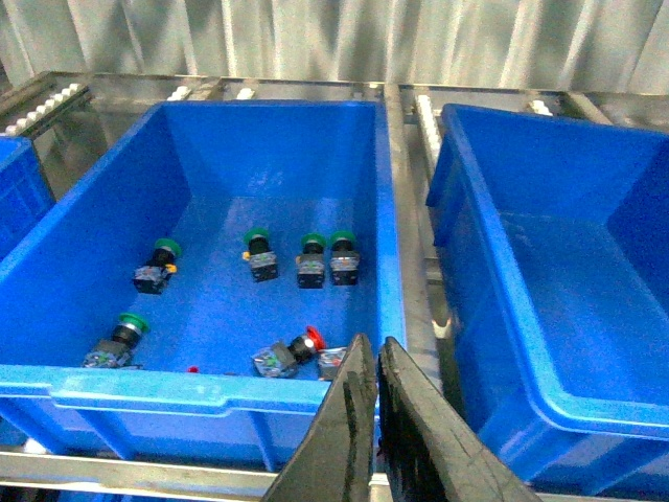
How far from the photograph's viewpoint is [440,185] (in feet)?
2.023

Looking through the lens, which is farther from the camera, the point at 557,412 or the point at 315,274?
the point at 315,274

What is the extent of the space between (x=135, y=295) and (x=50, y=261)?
0.509 feet

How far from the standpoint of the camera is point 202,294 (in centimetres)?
56.1

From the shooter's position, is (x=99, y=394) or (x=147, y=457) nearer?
(x=99, y=394)

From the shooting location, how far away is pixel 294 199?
73.5 cm

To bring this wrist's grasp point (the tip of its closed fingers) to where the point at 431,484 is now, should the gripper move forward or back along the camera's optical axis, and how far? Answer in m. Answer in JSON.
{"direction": "back", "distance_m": 0.037}

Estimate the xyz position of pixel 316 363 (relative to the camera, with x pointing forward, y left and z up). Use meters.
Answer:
(0.467, 0.020, -0.119)

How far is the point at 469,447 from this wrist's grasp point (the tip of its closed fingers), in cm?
3.9

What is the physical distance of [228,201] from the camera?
73.4 cm

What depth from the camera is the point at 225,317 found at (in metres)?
0.530

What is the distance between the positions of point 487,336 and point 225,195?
522mm

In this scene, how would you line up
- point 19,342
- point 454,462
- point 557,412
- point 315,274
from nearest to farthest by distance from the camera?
point 454,462 < point 557,412 < point 19,342 < point 315,274

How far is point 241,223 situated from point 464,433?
0.643 m

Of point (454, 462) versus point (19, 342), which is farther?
point (19, 342)

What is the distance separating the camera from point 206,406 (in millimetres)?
267

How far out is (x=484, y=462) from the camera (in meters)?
0.063

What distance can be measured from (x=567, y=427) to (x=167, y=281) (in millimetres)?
496

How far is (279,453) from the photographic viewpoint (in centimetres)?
35.5

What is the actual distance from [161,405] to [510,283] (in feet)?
0.902

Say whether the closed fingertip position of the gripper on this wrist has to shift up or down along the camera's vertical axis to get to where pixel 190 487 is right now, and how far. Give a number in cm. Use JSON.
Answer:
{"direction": "down", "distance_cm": 18.8}

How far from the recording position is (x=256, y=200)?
73.3 cm

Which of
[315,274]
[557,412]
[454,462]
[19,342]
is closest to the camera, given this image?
[454,462]

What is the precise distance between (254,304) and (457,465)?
501 millimetres

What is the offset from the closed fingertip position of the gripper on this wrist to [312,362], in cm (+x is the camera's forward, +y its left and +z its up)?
(36.7, 3.4, -9.7)

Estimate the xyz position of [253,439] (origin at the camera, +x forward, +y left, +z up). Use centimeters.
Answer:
(34.0, 6.6, -15.0)

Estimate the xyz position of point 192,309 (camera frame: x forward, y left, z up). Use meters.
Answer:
(0.539, 0.183, -0.067)
